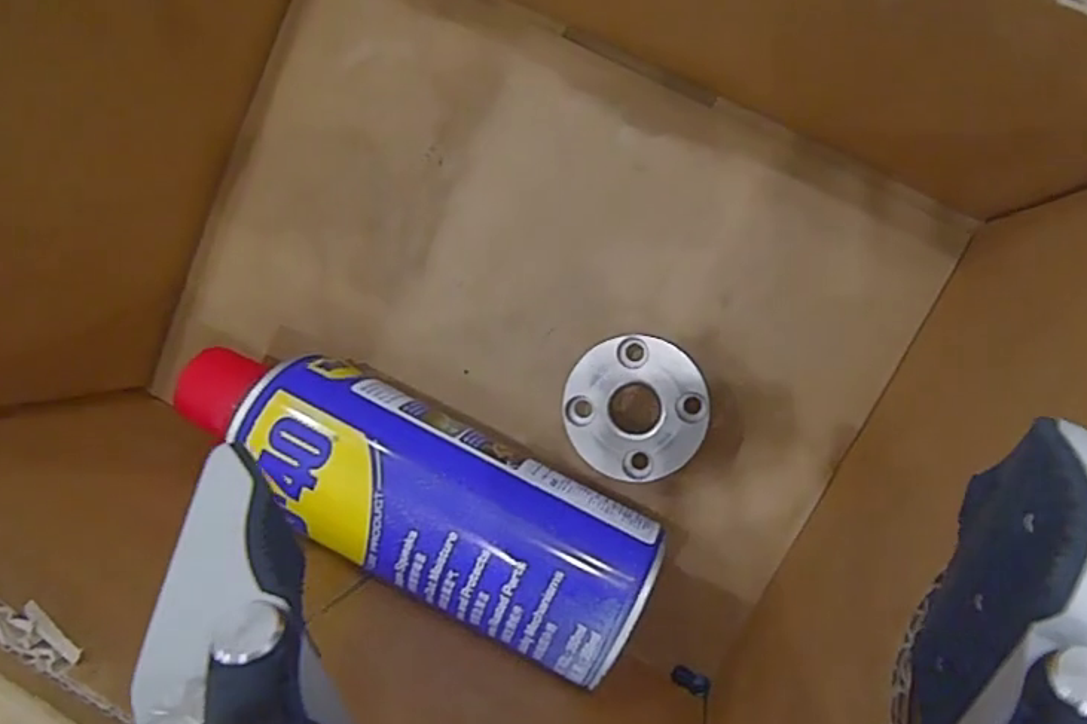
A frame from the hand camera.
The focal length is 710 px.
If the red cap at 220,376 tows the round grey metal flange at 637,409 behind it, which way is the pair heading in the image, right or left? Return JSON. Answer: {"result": "left"}
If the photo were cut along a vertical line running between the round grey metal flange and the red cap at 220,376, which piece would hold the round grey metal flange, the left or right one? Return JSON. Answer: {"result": "right"}
